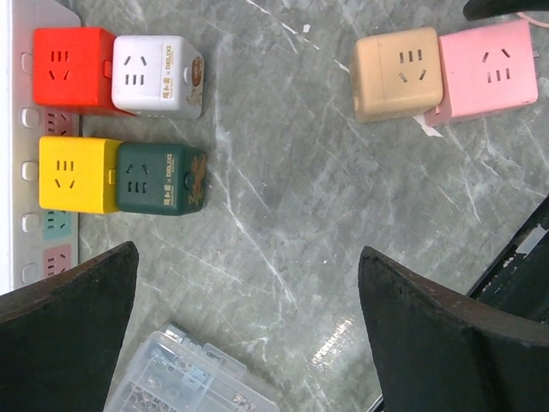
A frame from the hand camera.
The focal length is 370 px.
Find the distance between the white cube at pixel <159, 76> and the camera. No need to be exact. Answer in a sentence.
Measured from the camera, the white cube at pixel <159, 76> is 0.28 m away.
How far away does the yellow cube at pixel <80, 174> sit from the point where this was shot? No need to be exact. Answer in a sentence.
From the viewpoint of this photo, the yellow cube at pixel <80, 174> is 0.28 m away.
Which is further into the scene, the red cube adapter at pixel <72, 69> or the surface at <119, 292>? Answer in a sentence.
Depth comparison of the red cube adapter at pixel <72, 69> and the surface at <119, 292>: the farther is the red cube adapter at pixel <72, 69>.
